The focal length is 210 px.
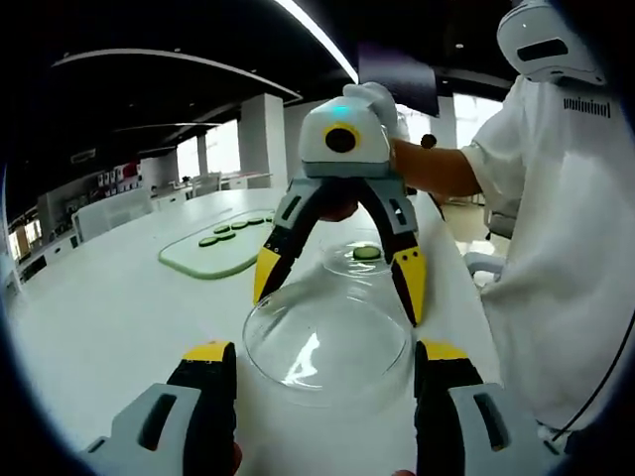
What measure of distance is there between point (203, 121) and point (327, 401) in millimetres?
6316

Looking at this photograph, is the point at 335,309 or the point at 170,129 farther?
the point at 170,129

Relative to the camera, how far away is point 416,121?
382.1 centimetres

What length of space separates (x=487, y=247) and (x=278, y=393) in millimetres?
2883

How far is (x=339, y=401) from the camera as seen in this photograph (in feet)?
0.287

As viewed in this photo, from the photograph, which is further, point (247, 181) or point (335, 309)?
point (247, 181)

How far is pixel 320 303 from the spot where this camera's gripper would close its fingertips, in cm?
4.6

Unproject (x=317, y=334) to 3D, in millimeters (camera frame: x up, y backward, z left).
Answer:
(-65, -138, 5)

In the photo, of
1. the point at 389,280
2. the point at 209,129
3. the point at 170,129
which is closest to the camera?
the point at 389,280

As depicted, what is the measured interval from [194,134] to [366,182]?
721.5 centimetres

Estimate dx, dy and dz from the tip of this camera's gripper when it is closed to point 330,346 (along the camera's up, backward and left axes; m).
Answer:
(-0.018, -0.002, -0.007)

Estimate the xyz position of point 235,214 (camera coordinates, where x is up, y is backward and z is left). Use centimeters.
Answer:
(7.0, -50.1, 22.6)

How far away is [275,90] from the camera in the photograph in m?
3.715

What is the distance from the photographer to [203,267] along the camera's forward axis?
227mm

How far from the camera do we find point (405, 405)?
79 mm

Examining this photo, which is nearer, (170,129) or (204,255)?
(204,255)

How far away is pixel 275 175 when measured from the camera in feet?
14.587

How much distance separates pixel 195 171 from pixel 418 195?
6.900m

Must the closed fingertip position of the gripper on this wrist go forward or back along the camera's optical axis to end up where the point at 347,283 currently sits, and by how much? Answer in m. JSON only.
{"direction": "forward", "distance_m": 0.074}

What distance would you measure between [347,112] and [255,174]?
14.439 ft

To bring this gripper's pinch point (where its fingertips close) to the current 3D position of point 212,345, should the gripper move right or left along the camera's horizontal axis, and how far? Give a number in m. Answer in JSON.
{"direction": "left", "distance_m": 0.057}

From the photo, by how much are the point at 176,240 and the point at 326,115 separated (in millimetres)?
379

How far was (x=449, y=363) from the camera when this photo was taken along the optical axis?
0.069 metres

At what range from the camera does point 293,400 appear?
0.089 metres

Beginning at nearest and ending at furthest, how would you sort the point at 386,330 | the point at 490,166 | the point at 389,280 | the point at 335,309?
the point at 386,330
the point at 335,309
the point at 389,280
the point at 490,166

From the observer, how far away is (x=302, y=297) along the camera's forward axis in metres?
0.181

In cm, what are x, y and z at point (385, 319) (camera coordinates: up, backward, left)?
(-5.9, -14.6, -4.6)
